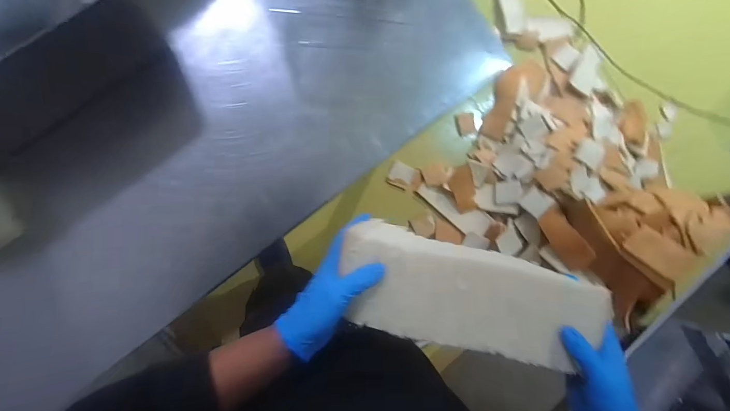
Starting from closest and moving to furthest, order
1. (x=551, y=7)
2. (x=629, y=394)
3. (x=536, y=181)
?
(x=629, y=394) → (x=536, y=181) → (x=551, y=7)

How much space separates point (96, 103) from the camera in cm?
48.4

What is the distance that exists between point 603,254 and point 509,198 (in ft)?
1.27

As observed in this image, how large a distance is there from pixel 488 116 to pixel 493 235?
55.4 cm

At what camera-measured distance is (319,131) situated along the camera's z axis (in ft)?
1.88

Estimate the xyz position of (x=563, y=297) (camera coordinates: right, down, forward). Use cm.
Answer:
(21.6, 10.0, 36.4)

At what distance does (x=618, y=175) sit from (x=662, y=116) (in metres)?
0.60

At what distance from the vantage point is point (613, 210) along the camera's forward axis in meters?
1.26

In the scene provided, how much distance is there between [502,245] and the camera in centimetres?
134.9

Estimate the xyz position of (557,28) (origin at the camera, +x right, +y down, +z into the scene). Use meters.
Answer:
(0.947, -0.873, 1.647)

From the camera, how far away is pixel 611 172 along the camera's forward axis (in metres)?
1.40

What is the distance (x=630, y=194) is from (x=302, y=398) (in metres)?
1.46

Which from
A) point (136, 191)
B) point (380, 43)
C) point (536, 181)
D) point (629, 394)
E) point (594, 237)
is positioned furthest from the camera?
point (536, 181)

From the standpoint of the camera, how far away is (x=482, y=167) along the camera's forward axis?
141.7 cm

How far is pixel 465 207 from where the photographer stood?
1.44 m

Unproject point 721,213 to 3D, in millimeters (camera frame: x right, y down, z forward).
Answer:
(1237, 28, 1162)

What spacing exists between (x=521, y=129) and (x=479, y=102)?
0.22 metres

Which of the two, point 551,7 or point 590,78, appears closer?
point 590,78

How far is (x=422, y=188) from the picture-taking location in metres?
1.44

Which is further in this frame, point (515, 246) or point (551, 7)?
point (551, 7)

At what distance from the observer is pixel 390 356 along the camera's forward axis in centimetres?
40.1

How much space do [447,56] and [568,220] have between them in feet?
3.42

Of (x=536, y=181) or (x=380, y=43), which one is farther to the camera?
(x=536, y=181)
